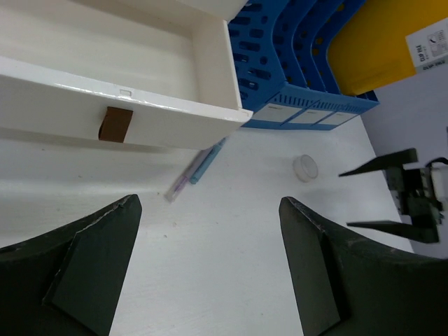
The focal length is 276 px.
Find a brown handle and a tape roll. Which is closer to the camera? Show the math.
Brown handle: at (115, 125), depth: about 22.5 cm
Tape roll: at (306, 167), depth: about 54.2 cm
Compare the depths: 22.5 < 54.2
Closer: brown handle
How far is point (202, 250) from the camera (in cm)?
36.3
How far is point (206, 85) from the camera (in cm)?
33.1
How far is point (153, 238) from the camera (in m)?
0.333
